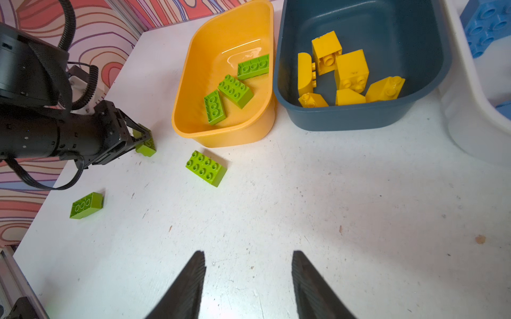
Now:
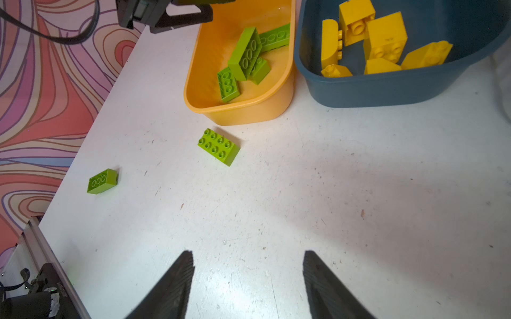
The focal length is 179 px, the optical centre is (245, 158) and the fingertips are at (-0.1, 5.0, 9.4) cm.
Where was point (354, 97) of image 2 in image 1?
[328, 122]
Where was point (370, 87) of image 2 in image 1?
[341, 115]
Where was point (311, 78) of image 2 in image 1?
[289, 107]
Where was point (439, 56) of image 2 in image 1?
[394, 89]
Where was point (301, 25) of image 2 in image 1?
[279, 58]
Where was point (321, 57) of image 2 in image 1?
[298, 86]
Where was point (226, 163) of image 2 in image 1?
[213, 184]
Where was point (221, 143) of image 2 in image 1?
[208, 165]
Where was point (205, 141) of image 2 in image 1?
[193, 163]
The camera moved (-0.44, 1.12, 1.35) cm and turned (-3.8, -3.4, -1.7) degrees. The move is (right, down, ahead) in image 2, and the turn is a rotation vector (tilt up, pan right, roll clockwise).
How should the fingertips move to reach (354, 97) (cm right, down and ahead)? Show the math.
Same point in image 1: (328, 122)
Lens distortion: small
Without the rotation = (328, 122) rotated by (3.8, 3.4, 1.7) degrees = (344, 111)
Shift in y = 111 − 97 = 14 px
Pixels from centre = 111 − 158 = -47 px
Depth = (focal length × move down − pixels from centre × move ahead) ÷ shift = (179 × 1.12 − (-47) × 1.35) ÷ 14 = (200.48 − (-63.45)) ÷ 14 = 263.93 ÷ 14 = 18.9 cm
Right of the camera ≈ 11.6 cm
Down from the camera ≈ -6.1 cm
Offset = (right, down, depth) − fingertips = (11.6, -6.1, 18.9) − (-0.1, 5.0, 9.4) = (11.7, -11.1, 9.5) cm
Is that point where the fingertips would close? no
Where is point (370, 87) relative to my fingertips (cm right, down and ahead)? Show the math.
Same point in image 1: (341, 115)
Lens distortion: small, but non-square pixels can throw off triangulation
Depth by eye ≈ 16.9 cm
Right of the camera ≈ 11.9 cm
Down from the camera ≈ -6.3 cm
Offset = (right, down, depth) − fingertips = (11.9, -6.3, 16.9) − (-0.1, 5.0, 9.4) = (12.0, -11.3, 7.5) cm
Is that point where the fingertips would close? no
